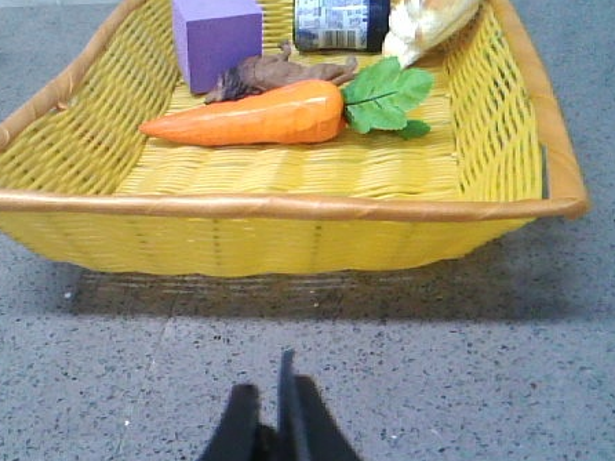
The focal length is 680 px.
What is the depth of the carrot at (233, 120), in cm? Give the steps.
Actual size ≈ 13.9 cm
Endpoints: (143, 132), (344, 107)
Size in pixels = √((344 − 143)² + (132 − 107)²) = 203 px
Depth = focal length × actual size / size in pixels = 680 × 13.9 / 203 = 46.6 cm
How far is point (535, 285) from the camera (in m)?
0.345
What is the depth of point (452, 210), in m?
0.279
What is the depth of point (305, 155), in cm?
45.2
